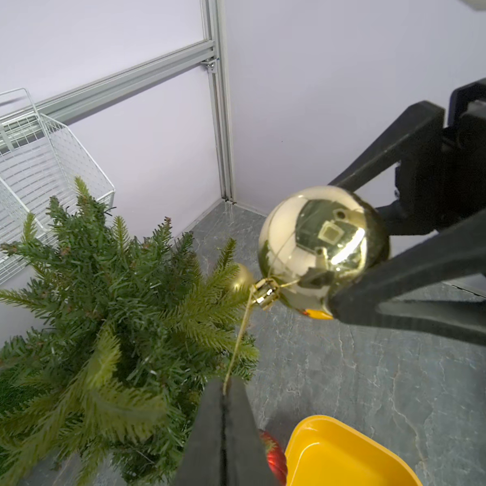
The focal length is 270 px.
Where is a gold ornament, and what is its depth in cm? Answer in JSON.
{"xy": [323, 235], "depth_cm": 10.4}
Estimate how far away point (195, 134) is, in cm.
73.8
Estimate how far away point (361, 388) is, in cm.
46.2
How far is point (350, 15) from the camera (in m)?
0.492
